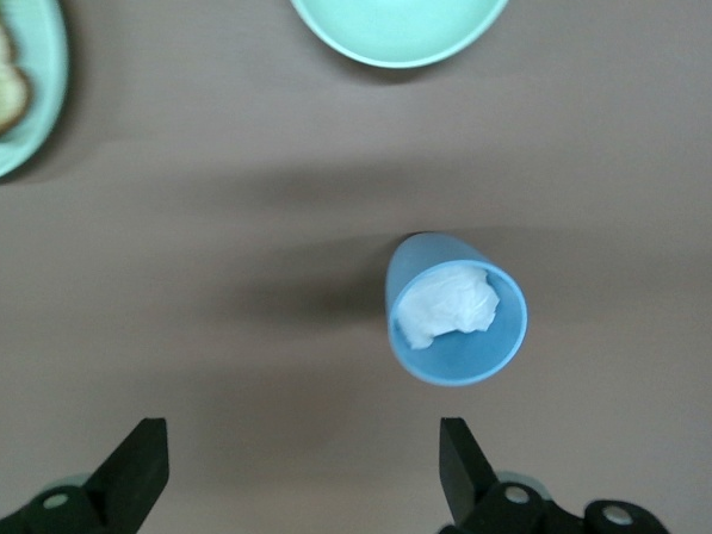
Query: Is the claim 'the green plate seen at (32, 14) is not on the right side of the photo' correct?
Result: yes
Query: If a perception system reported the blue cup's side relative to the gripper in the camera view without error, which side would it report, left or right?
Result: right
